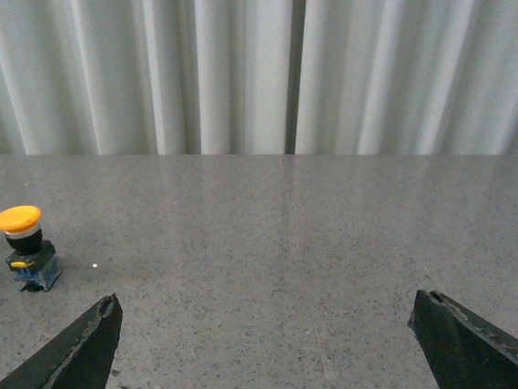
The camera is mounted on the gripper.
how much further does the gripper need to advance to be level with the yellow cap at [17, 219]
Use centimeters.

19.6 cm.

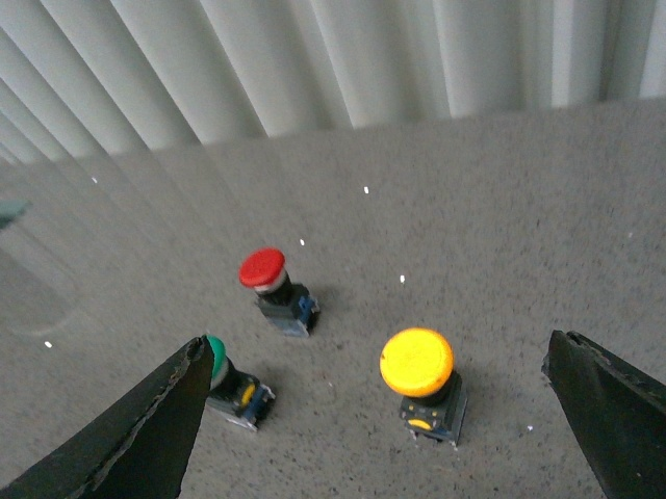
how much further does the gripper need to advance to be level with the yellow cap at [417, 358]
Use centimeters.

8.5 cm.

